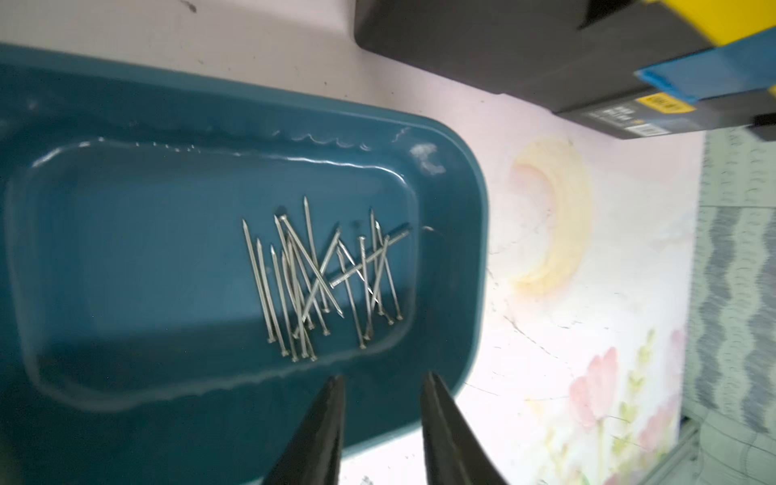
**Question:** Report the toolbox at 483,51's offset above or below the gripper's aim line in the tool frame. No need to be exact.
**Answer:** Up by 11 centimetres.

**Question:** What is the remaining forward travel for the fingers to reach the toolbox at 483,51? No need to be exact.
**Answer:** Approximately 13 centimetres.

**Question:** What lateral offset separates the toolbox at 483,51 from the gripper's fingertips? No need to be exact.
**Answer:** Right by 6 centimetres.

